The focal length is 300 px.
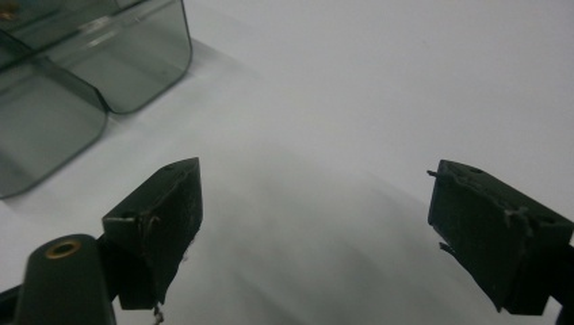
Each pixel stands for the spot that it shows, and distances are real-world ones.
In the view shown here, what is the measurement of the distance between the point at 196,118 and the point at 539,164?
0.615 ft

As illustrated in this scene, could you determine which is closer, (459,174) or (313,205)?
(459,174)

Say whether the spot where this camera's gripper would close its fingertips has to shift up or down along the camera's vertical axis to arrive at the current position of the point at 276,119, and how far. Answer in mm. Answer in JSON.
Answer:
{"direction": "up", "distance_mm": 30}

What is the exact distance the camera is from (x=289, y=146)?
0.501 ft

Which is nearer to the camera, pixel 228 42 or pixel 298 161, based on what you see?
pixel 298 161

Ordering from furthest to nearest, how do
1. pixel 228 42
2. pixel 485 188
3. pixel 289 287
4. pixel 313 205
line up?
pixel 228 42, pixel 313 205, pixel 289 287, pixel 485 188

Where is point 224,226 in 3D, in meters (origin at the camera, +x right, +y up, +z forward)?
(-0.027, -0.027, 0.125)

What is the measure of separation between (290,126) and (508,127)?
130 millimetres

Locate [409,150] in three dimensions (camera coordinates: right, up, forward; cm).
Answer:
(6.6, 0.6, 15.7)

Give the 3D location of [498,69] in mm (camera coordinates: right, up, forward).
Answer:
(151, 66, 207)

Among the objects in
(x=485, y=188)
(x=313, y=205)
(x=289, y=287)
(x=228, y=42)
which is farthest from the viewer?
(x=228, y=42)

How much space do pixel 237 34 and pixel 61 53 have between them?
0.119 metres

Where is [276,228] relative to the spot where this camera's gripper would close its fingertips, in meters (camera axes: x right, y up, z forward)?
(-0.013, -0.022, 0.014)

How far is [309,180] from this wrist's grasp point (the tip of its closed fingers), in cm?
2.9

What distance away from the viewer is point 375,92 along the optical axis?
183 millimetres

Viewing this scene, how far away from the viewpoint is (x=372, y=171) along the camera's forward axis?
0.148 m

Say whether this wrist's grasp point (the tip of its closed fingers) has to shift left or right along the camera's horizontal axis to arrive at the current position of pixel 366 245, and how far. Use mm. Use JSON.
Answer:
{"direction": "right", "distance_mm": 25}

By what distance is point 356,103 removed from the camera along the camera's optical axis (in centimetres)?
17.6

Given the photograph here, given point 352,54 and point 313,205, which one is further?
point 352,54

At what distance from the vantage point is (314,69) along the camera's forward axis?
0.191m

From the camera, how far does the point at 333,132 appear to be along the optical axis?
161mm

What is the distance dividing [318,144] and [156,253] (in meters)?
0.105

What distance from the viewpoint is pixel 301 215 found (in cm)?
13.0

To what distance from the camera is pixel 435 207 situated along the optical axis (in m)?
0.090

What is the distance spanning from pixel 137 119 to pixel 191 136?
32mm

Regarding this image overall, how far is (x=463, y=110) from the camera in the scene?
0.179 metres

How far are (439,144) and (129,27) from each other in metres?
0.166
